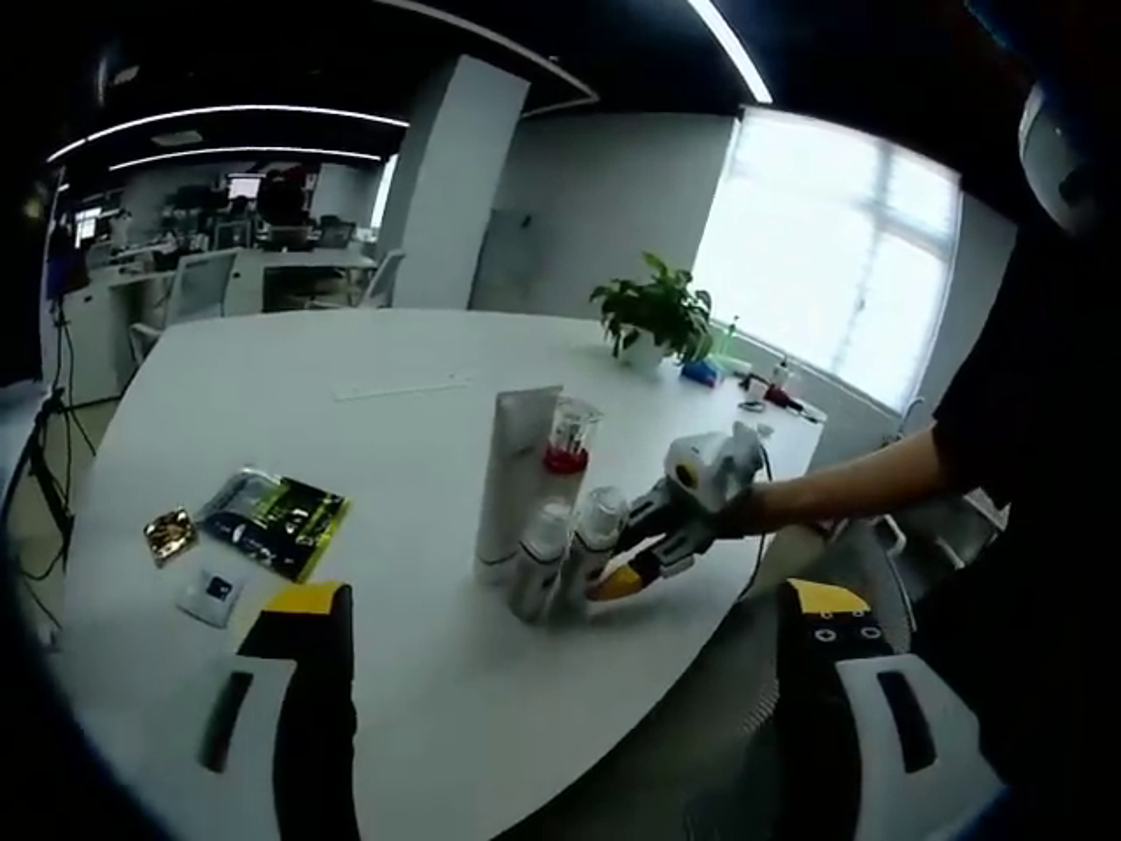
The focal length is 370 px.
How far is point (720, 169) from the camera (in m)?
2.131
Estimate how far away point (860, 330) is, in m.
1.747
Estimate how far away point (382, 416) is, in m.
0.507
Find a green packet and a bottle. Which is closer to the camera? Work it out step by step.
Green packet: at (282, 521), depth ≈ 27.4 cm
Bottle: at (543, 547), depth ≈ 24.7 cm
Compare the depths: 24.7 < 27.4
Answer: bottle
